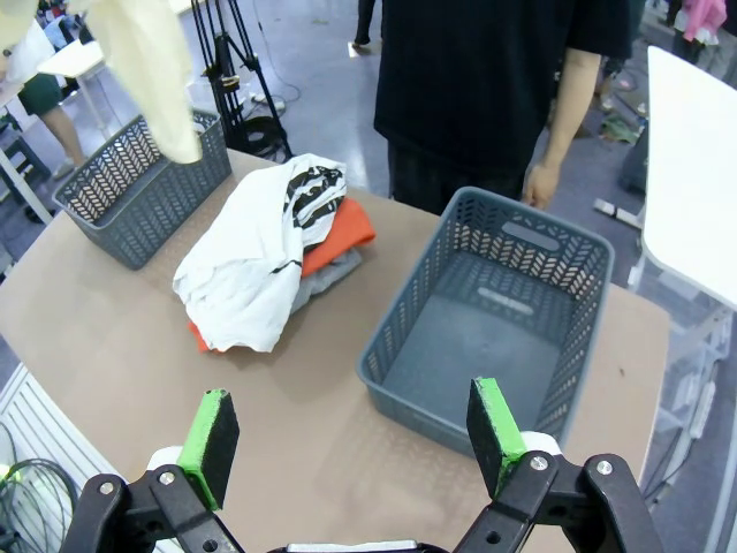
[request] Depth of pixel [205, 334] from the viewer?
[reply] 52.9 cm, roughly.
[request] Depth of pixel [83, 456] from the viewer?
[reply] 61.2 cm, roughly.
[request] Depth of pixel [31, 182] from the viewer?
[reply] 228.9 cm, roughly.
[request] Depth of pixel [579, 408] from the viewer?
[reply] 49.3 cm, roughly.
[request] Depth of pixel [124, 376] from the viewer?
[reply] 55.1 cm, roughly.
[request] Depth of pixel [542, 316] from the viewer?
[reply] 56.7 cm, roughly.
